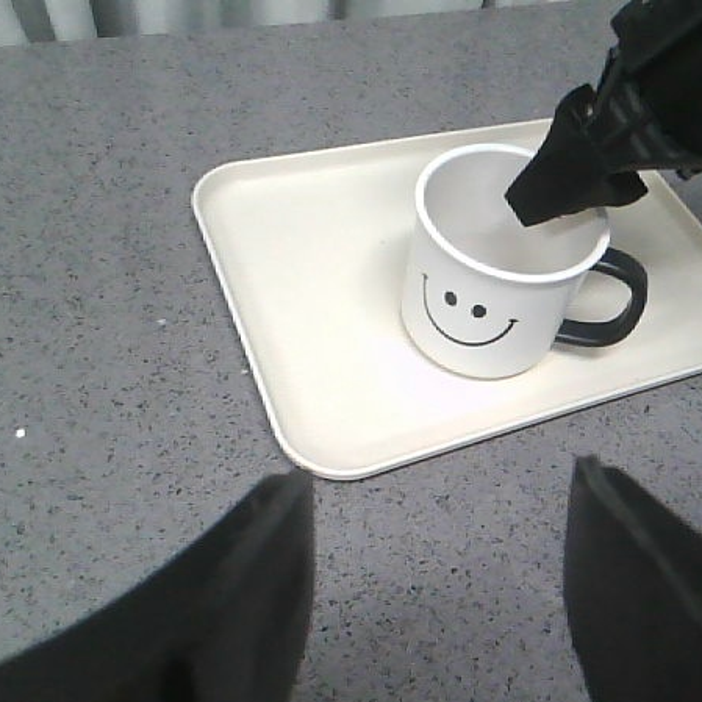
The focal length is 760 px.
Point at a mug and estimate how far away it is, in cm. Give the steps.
Position in the image: (491, 285)
Endpoints: (410, 251), (646, 280)
Span in the image = sqrt((646 - 410)**2 + (280 - 251)**2) = 238 px
Physical span ~ 11.7 cm
Depth = focal length * physical span / span in the image = 760 * 11.7 / 238 = 37.4 cm
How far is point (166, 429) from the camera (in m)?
0.359
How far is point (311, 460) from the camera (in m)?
0.357
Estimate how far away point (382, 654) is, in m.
0.315
